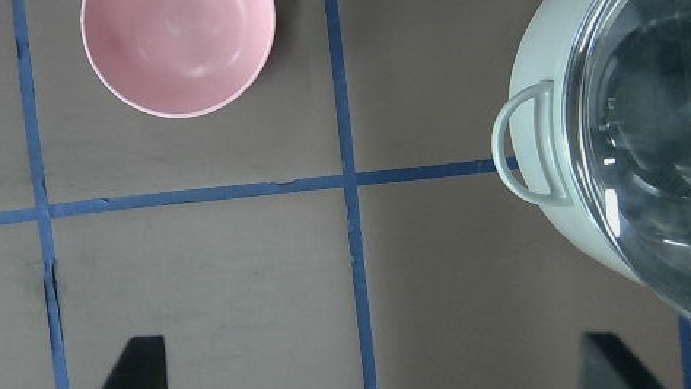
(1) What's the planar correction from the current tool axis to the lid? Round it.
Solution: 23cm right and 5cm up, roughly.
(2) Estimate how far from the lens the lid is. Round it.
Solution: It's 45cm away.
